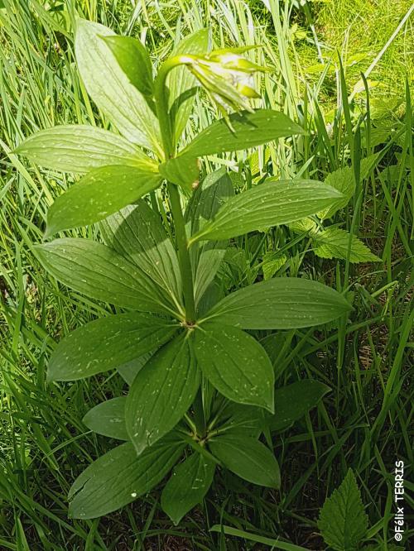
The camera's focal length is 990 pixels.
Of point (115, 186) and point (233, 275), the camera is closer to point (115, 186).
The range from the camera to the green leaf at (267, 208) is 86 cm.
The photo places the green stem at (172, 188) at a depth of 83 cm.
